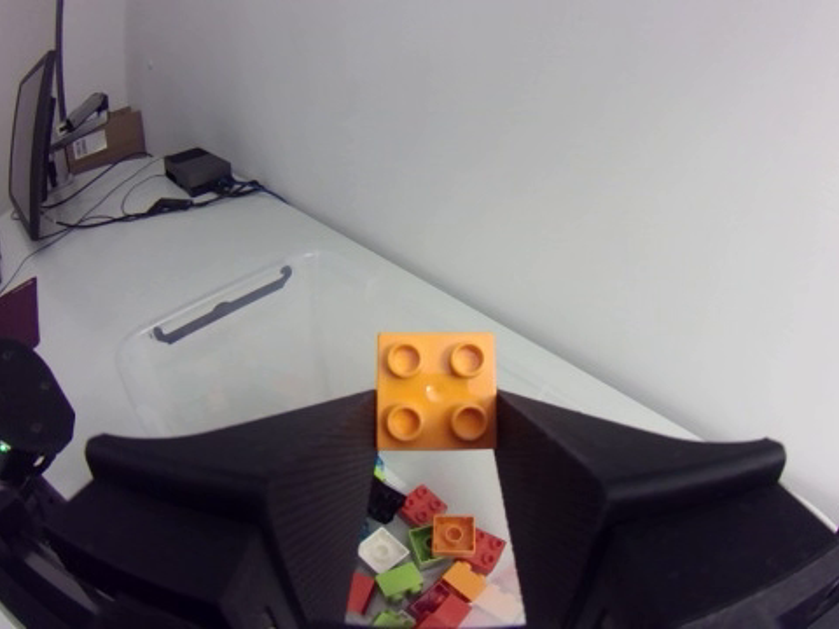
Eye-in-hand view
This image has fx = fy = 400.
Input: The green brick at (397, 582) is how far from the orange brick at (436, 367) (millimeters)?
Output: about 234mm
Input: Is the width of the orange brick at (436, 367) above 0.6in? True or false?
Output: true
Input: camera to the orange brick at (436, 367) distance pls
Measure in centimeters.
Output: about 9.7cm
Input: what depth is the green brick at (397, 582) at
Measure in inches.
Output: about 9.1in
